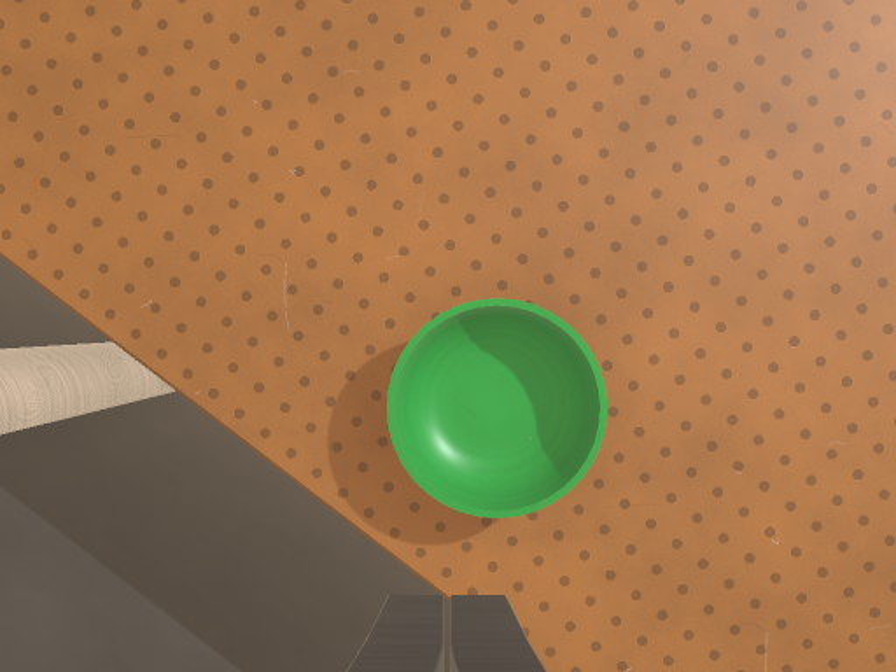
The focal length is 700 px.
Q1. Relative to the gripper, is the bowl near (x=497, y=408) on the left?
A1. No.

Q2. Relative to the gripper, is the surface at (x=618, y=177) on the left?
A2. No.

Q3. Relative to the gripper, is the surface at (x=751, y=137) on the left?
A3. No.

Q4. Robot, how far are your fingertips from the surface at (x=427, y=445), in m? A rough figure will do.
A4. 0.18

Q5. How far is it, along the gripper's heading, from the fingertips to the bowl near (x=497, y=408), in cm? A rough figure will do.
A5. 18

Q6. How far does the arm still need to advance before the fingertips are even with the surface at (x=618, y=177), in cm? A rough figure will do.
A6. 19

